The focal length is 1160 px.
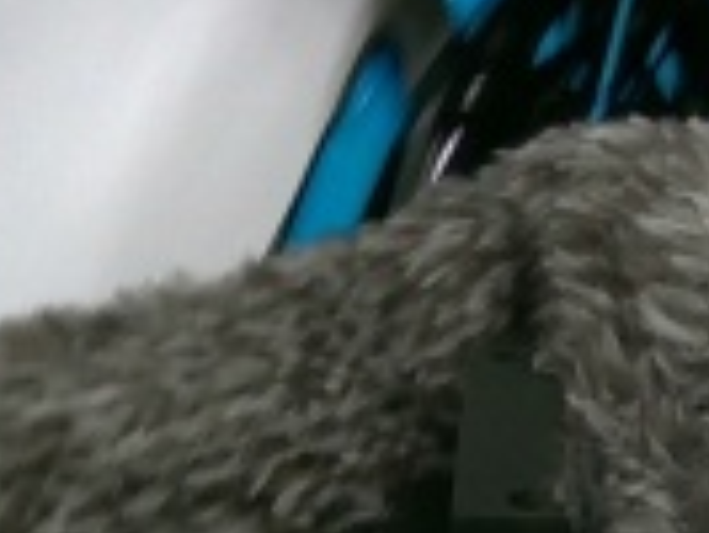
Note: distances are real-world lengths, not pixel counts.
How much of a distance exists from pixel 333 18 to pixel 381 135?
49 millimetres

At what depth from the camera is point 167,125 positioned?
177 mm

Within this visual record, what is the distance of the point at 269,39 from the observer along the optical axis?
0.187 m

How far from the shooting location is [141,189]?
0.558ft

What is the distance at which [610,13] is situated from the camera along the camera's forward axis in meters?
0.151

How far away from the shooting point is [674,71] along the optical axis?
0.481ft

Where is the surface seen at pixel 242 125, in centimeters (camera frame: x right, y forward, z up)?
(-1.6, 17.7, 2.1)

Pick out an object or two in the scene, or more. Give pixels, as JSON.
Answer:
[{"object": "cloth", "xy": [71, 525]}]

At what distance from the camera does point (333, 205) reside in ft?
0.473

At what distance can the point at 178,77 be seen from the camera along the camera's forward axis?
0.182 m

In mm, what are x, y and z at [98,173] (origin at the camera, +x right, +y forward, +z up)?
(-35, 172, 13)

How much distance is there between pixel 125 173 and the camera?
0.172m
